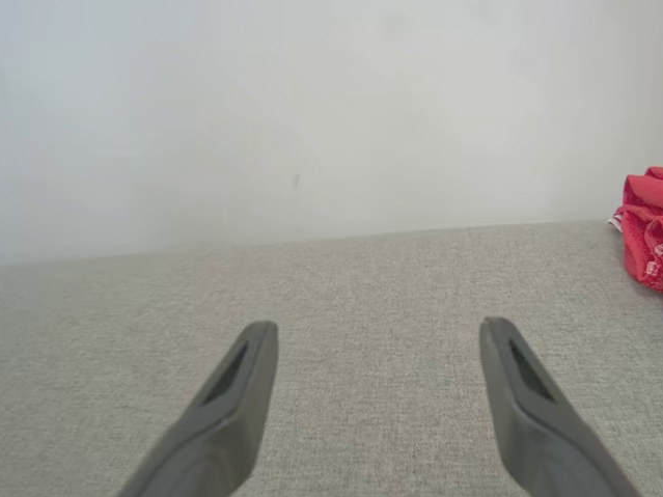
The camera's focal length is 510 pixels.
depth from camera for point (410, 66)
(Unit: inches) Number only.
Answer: 18.3
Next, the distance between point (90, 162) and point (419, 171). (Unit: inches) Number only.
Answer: 13.0
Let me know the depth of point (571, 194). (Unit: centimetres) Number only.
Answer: 48.1
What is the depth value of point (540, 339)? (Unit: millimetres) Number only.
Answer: 221
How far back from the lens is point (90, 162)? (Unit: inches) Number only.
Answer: 21.9
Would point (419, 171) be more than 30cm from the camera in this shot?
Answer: yep
